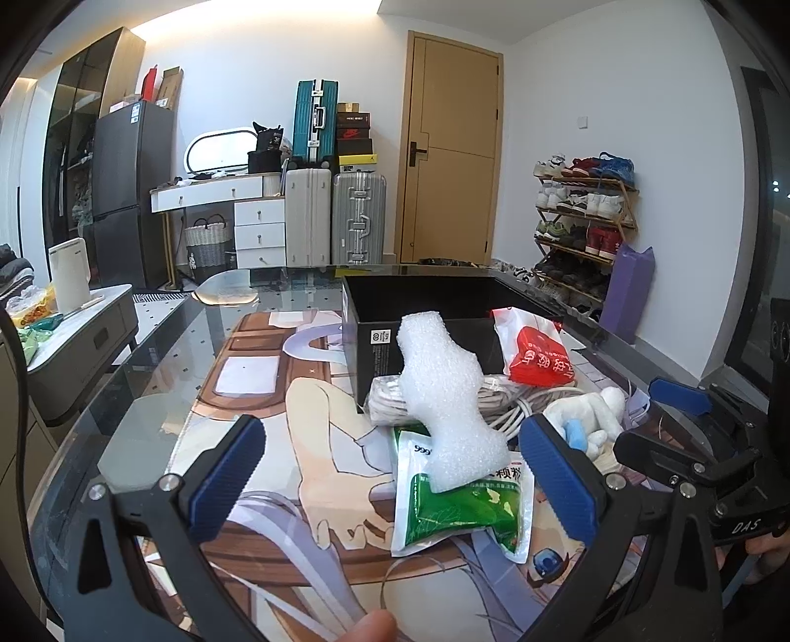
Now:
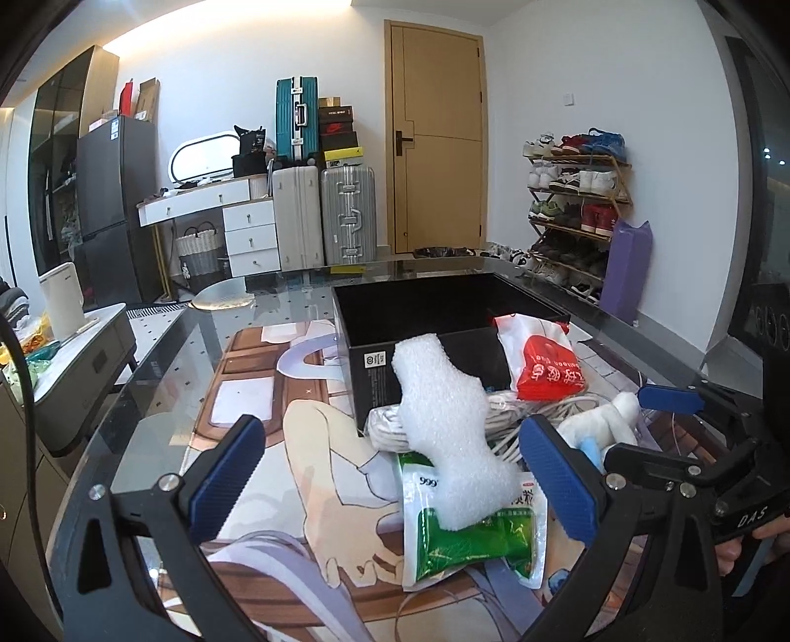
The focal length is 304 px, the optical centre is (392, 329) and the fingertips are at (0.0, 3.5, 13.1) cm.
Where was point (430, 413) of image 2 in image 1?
[429, 379]
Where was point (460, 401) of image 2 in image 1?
[457, 371]
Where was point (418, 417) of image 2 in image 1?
[418, 381]
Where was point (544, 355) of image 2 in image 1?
[535, 344]
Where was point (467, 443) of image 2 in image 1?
[461, 408]
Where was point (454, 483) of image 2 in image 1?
[447, 443]
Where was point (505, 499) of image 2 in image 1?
[494, 465]
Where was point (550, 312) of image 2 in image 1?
[545, 312]
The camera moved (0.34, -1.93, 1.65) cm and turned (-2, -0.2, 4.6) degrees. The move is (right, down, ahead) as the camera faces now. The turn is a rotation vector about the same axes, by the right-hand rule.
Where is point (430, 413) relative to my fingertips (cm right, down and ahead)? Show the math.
In image 1: (429, 379)
Lens distortion: small
Without the rotation = (429, 379) rotated by (2, 0.2, -4.6) degrees = (433, 365)
Parallax in y = 365 − 413 = -48 px
Pixels from centre = 365 − 329 = 36 px
Depth = (focal length × move down − pixels from centre × move ahead) / parallax = (304 × (-1.93) − 36 × 1.65) / (-48) = (-586.72 − 59.4) / (-48) = -646.12 / (-48) = 13.5 cm
Right of the camera ≈ 1.7 cm
Down from the camera ≈ 3.9 cm
From the fingertips = (right, down, depth) − fingertips = (1.7, 3.9, 13.5) − (0.0, 3.5, 13.1) = (1.7, 0.4, 0.4) cm
Between the fingers? yes
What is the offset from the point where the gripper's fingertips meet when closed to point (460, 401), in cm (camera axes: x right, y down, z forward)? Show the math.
In image 1: (457, 371)
Lens distortion: small
Without the rotation = (457, 371) rotated by (2, 0.2, -4.6) degrees = (461, 355)
Parallax in y = 355 − 401 = -46 px
Pixels from centre = 355 − 329 = 26 px
Depth = (focal length × move down − pixels from centre × move ahead) / parallax = (304 × (-1.93) − 26 × 1.65) / (-46) = (-586.72 − 42.9) / (-46) = -629.62 / (-46) = 13.7 cm
Right of the camera ≈ 3.2 cm
Down from the camera ≈ 3.4 cm
From the fingertips = (right, down, depth) − fingertips = (3.2, 3.4, 13.7) − (0.0, 3.5, 13.1) = (3.2, -0.1, 0.6) cm
Between the fingers? maybe
